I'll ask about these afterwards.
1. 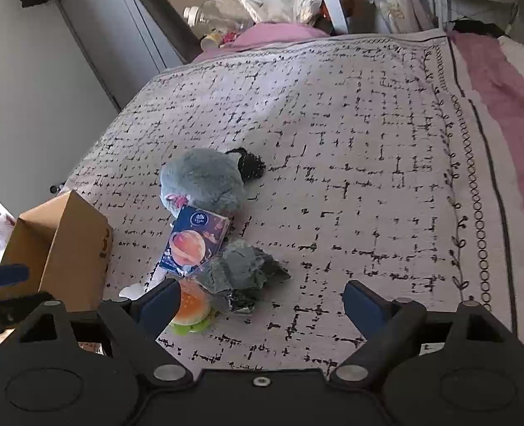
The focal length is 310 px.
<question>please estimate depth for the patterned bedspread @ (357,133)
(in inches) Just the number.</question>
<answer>15.1</answer>
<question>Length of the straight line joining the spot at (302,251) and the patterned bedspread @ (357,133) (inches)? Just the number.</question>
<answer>7.2</answer>
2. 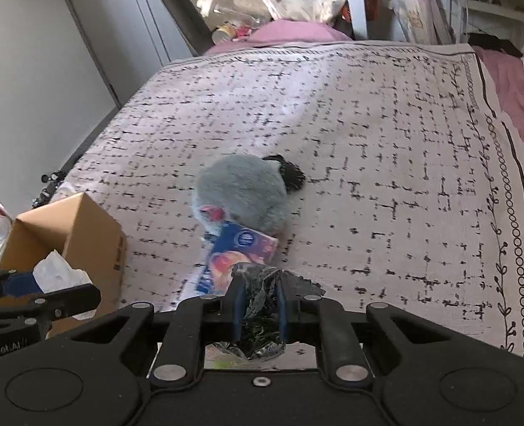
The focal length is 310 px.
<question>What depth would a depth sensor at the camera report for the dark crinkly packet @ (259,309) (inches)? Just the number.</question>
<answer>4.7</answer>
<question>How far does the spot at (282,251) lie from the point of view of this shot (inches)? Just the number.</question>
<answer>12.3</answer>
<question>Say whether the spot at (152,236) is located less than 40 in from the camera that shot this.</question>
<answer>Yes.</answer>
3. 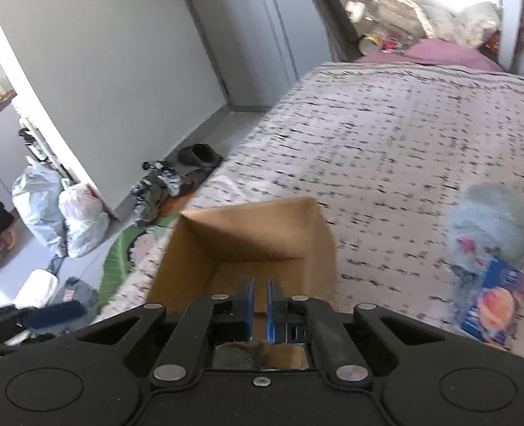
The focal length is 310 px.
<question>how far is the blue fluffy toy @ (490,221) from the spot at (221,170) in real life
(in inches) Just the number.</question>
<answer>16.2</answer>
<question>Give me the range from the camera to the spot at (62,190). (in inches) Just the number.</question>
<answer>48.6</answer>
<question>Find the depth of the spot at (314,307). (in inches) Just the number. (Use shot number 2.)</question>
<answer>3.7</answer>
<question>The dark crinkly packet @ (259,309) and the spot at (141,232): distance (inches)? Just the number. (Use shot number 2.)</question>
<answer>12.6</answer>
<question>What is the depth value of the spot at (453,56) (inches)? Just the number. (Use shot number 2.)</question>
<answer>18.9</answer>
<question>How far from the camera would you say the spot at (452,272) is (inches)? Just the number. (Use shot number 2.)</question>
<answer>10.0</answer>
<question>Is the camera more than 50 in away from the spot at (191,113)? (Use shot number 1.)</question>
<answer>No.</answer>
